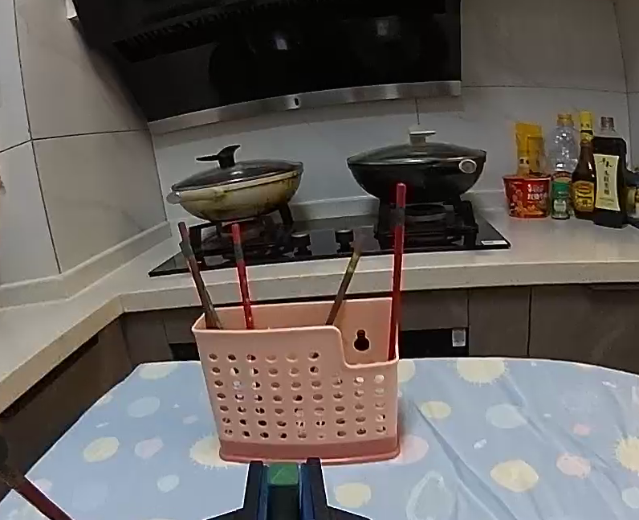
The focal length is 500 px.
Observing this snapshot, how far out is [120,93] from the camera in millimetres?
1288

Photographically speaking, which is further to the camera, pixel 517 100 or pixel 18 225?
pixel 517 100

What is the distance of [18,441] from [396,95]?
1.202 meters

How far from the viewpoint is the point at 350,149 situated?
141.3 cm

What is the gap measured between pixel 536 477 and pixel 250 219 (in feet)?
3.041

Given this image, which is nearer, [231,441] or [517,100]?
[231,441]

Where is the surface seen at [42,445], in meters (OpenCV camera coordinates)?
(-0.446, 0.282, 0.669)

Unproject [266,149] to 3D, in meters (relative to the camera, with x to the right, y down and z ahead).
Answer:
(-0.152, -0.327, 1.443)

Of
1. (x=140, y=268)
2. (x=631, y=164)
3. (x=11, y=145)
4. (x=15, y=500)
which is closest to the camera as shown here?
(x=15, y=500)

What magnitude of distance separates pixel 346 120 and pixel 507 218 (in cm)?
52.0

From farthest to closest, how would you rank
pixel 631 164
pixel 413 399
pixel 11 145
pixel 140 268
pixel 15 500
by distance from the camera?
pixel 631 164
pixel 140 268
pixel 11 145
pixel 413 399
pixel 15 500

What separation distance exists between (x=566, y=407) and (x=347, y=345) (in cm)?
26.5

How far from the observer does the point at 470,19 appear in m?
1.275

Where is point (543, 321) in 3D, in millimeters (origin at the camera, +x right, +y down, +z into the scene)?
(424, 100, 870)

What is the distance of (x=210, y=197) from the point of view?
1.084m

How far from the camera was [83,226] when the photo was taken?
1082 millimetres

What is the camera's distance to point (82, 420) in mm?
576

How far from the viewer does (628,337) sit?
2.793 ft

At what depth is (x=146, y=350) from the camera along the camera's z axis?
3.249 feet

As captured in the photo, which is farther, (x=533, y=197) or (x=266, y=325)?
(x=533, y=197)

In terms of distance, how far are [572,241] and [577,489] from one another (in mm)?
707

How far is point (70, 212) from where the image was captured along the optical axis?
40.53 inches

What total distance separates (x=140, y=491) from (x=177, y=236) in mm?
1141
